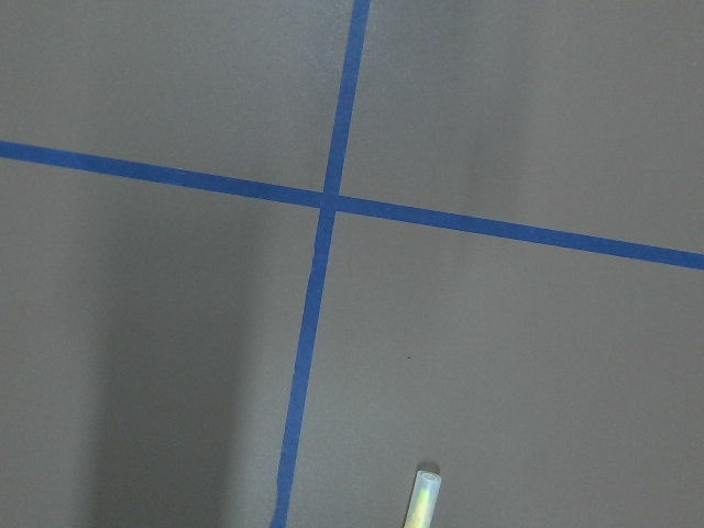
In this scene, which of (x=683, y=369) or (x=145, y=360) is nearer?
(x=145, y=360)

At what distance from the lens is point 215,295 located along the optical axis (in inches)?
12.50

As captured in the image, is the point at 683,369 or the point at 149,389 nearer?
the point at 149,389

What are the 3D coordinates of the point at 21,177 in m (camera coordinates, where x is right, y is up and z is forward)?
(-0.202, 0.052, 0.309)

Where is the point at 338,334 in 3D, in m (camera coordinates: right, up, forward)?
(-0.009, -0.046, 0.323)

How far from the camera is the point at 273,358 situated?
0.321 m

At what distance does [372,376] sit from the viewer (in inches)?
12.78

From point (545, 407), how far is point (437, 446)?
75 millimetres

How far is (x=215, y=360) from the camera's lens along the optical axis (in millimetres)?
319

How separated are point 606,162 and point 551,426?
0.579ft

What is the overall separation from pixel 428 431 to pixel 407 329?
68 mm

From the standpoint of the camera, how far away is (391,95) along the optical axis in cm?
32.1

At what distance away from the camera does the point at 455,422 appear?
329 millimetres

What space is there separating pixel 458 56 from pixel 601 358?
0.217 m

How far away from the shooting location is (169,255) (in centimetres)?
31.5

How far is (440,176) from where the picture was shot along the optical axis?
32.4 cm
